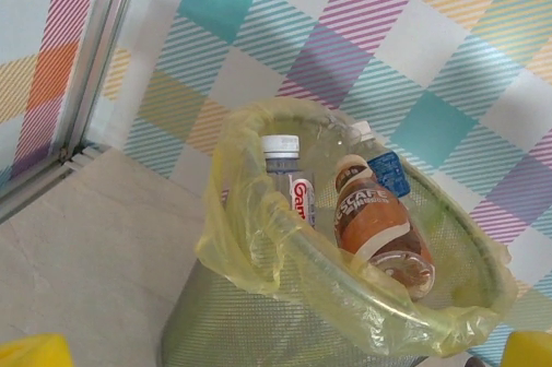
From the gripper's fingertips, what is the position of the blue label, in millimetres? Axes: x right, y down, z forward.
(106, -64, 342)
